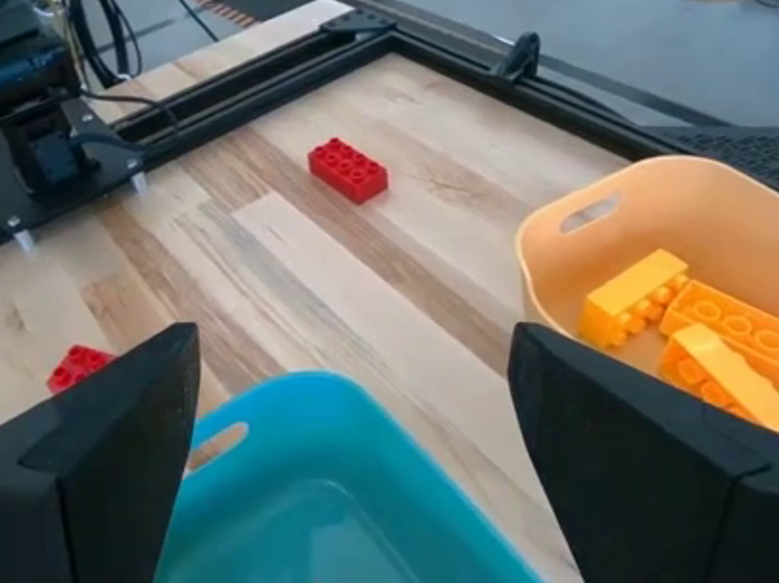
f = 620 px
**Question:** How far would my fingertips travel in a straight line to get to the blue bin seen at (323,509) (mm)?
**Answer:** Close to 236 millimetres.

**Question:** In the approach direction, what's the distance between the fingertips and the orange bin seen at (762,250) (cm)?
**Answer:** Approximately 22.5 centimetres.

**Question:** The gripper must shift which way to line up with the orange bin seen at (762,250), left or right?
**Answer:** The answer is right.

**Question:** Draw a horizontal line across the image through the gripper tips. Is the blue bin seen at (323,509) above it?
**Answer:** No.

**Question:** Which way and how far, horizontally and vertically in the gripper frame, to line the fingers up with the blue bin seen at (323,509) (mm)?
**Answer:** To line the gripper up with the blue bin seen at (323,509) in its own frame, it should move 1 millimetre to the right and 181 millimetres down.

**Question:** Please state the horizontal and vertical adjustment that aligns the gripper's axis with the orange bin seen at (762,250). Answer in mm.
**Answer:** Move the gripper 247 millimetres to the right and 68 millimetres down.

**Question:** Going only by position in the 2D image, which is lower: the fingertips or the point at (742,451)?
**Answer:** In the 2D image, the point at (742,451) appears lower than the fingertips.

